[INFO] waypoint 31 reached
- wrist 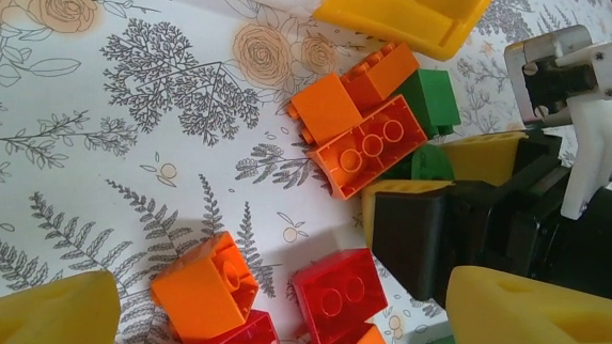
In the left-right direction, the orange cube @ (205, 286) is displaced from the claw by 3.0 centimeters left.
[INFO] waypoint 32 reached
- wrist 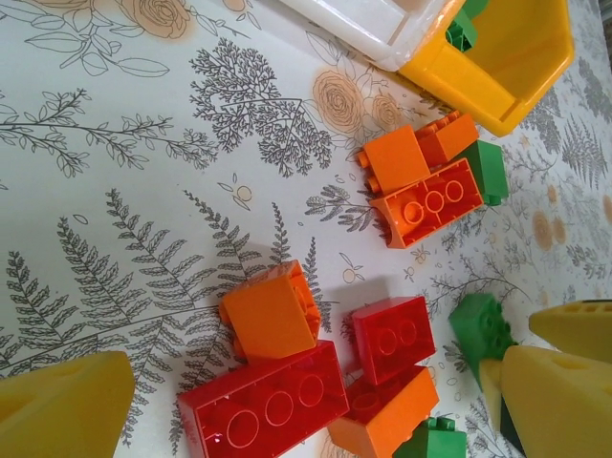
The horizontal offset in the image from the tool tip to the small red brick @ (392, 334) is 4.0 centimeters right.
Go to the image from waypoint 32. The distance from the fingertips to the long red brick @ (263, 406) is 6.0 centimeters.
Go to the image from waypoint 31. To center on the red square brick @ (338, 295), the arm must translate right.
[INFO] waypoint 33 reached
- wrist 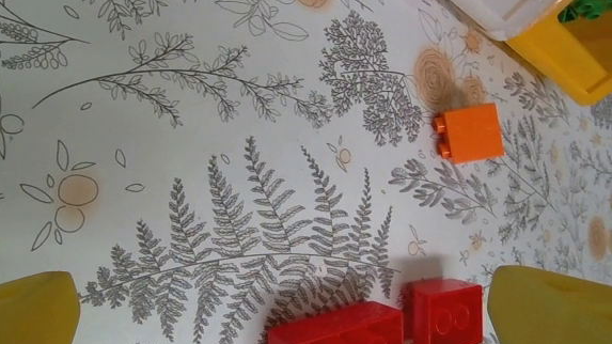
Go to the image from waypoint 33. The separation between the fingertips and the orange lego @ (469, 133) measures 19.0 centimeters.
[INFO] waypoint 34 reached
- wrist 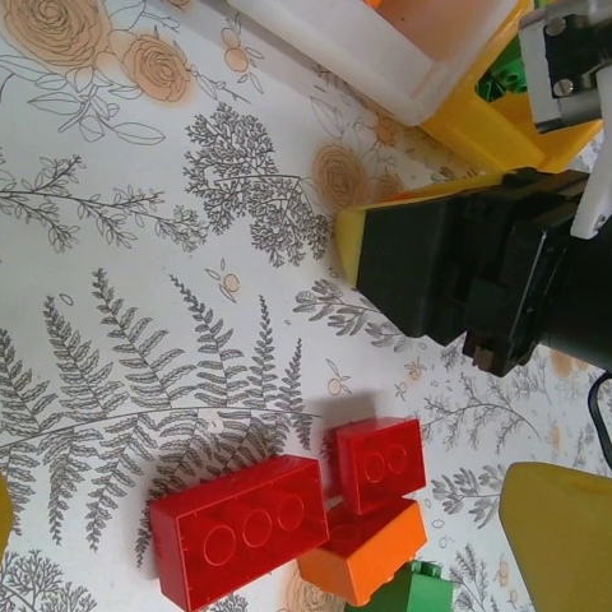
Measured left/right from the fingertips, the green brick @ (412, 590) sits 6.7 centimeters right.
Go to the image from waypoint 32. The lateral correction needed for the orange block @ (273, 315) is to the left.
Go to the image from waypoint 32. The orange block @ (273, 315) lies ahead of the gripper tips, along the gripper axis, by 4.8 centimeters.
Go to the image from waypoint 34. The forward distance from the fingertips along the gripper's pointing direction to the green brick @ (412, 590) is 6.3 centimeters.
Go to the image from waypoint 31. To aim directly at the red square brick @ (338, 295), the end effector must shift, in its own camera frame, down.
